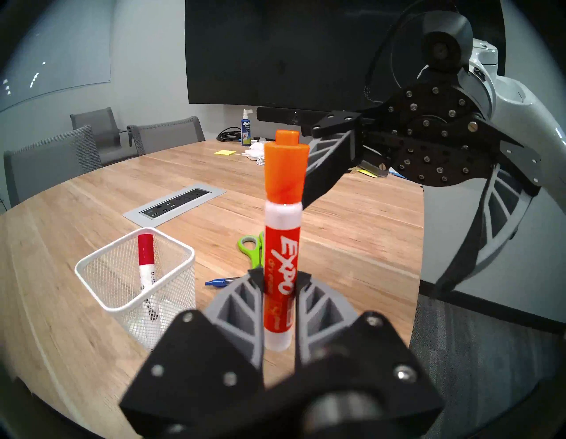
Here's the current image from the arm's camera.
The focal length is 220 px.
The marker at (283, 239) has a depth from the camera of 95 mm.
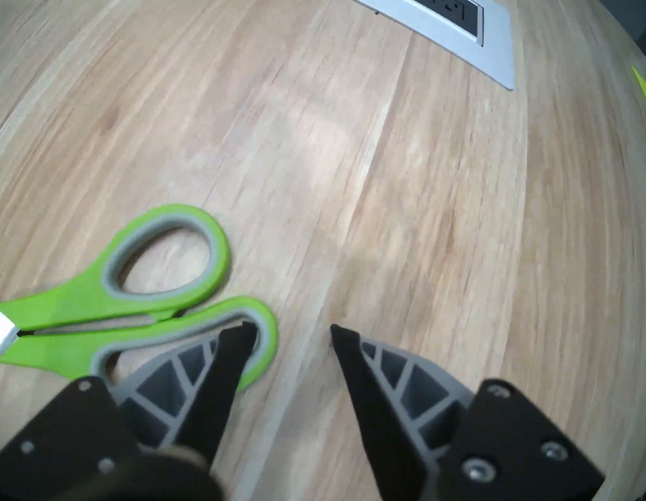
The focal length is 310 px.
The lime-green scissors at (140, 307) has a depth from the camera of 102 mm.
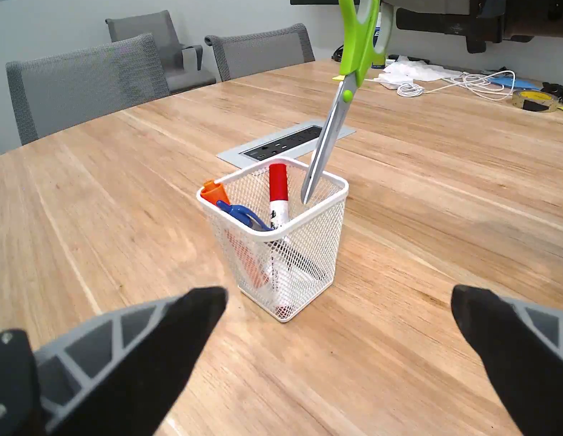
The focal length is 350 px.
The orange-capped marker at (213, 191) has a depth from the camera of 285 mm.
